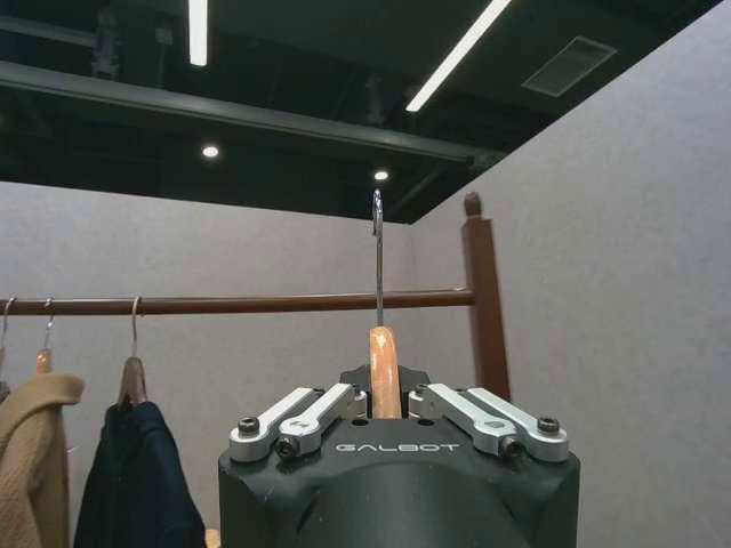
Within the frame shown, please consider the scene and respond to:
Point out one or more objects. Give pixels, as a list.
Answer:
- rail (230,304)
- hanger (385,365)

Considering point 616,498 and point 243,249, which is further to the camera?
point 243,249

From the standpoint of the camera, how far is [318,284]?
1.922 m

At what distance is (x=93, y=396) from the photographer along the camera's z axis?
59.60 inches

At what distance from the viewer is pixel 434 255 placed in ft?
5.278

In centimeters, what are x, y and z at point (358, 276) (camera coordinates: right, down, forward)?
(-3.2, 10.5, 211.5)

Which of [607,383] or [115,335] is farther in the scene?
[115,335]

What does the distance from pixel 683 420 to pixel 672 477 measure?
0.135 meters

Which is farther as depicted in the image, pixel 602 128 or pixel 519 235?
pixel 519 235

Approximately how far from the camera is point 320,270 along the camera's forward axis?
1894 mm

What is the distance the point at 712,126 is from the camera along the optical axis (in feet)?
2.687

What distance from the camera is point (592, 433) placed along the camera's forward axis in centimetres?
102.5

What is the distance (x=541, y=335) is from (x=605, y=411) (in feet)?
0.852

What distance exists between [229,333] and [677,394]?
144.5 centimetres

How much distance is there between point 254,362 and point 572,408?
114.7 cm

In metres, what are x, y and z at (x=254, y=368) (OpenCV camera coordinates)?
(-0.444, 0.450, 1.595)

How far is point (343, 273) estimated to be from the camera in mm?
2049

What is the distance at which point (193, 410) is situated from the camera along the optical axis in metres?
1.439
